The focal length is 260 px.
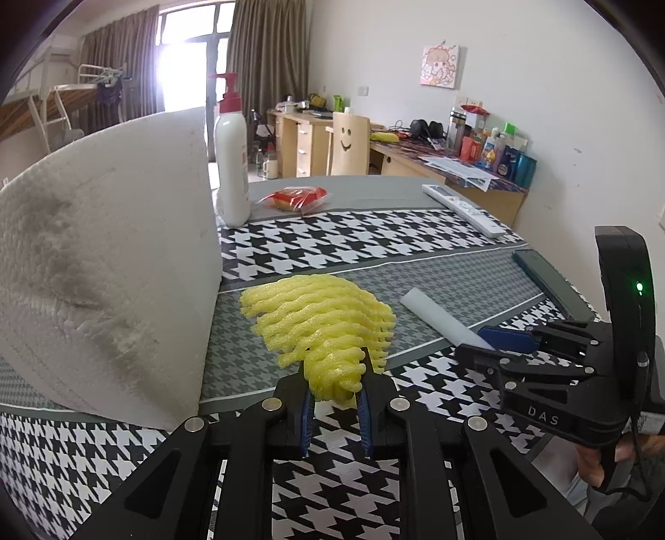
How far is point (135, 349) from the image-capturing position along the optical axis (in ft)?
0.251

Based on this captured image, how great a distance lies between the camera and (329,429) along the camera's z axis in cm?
14.3

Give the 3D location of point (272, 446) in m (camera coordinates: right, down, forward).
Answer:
(-0.018, 0.045, 0.063)

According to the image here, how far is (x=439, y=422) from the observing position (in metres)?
0.069

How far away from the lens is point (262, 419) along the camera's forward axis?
0.226 feet

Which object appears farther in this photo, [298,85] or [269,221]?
[298,85]

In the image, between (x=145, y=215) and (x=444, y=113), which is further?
(x=444, y=113)

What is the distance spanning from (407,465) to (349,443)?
99 millimetres

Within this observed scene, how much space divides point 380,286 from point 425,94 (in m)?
1.597

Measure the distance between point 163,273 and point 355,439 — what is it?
0.144m

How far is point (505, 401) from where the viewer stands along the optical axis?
11.0 centimetres

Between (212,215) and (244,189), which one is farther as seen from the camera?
(244,189)

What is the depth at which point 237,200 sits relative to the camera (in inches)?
11.28

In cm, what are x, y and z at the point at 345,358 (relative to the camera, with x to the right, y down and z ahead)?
(0.4, 2.5, 9.2)

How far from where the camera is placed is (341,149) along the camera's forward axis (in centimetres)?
111.5

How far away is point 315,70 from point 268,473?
3.729 m

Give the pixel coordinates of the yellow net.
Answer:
[320,320]

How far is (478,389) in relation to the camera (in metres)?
0.167
